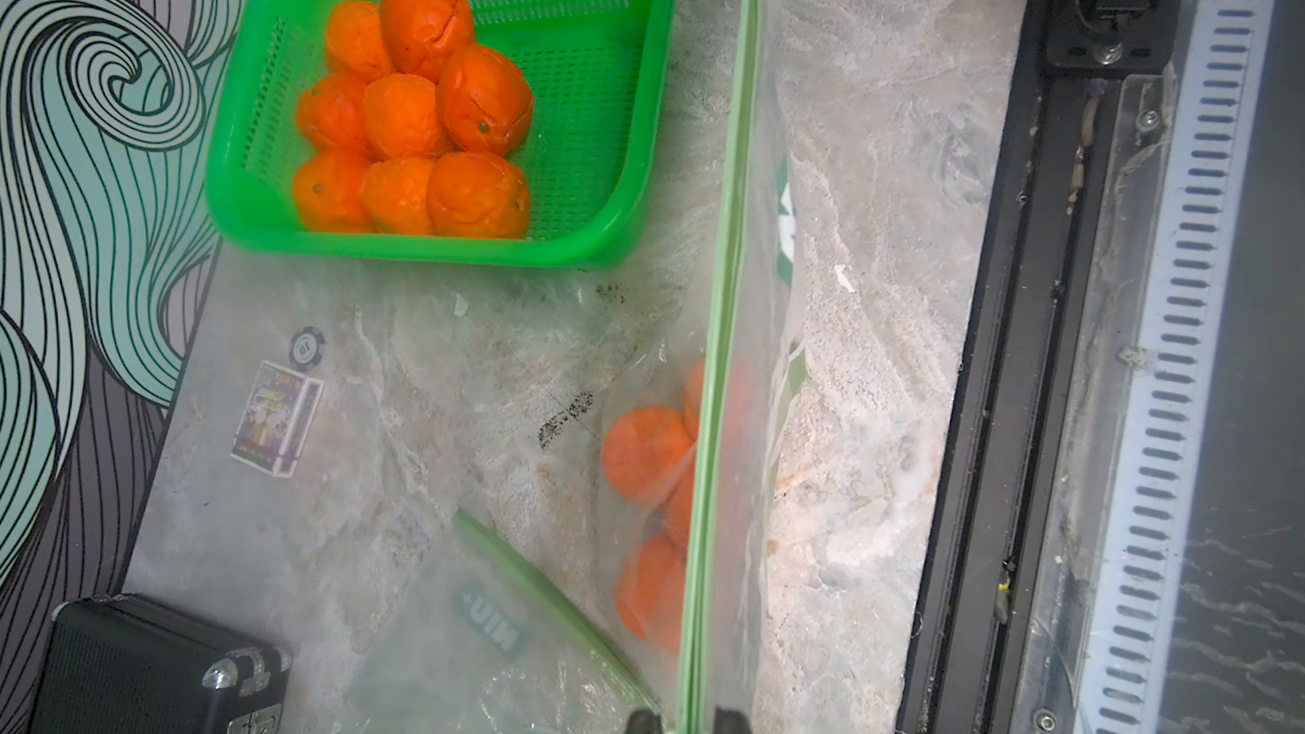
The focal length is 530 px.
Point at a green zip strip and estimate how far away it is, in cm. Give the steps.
Position in the image: (491, 545)
Edge pixels: (459, 510), (659, 713)
Size in the image = sqrt((659 - 459)**2 + (713 - 510)**2) = 285 px
Actual size ~ 21.7 cm
Depth = focal length * actual size / size in the image = 530 * 21.7 / 285 = 40.4 cm
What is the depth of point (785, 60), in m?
0.414
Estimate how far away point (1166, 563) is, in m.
0.313
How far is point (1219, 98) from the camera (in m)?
0.333
